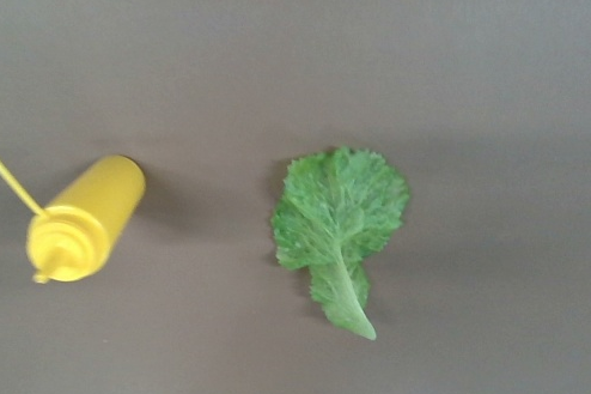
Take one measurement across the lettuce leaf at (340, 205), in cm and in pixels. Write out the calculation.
Physical span ≈ 13.6 cm
Endpoints: (317, 301), (354, 151)
Span in the image = √((354 − 317)² + (301 − 151)²) = 154 px
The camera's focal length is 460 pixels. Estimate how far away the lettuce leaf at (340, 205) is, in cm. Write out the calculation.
Distance from the camera = focal length × physical span ÷ span in the image = 460 × 13.6 ÷ 154 = 40.6 cm
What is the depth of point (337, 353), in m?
0.476
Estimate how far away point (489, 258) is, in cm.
43.1
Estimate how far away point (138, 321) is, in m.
0.460
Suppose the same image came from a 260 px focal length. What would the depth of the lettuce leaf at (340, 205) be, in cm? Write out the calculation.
Distance from the camera = focal length × physical span ÷ span in the image = 260 × 13.6 ÷ 154 = 23.0 cm
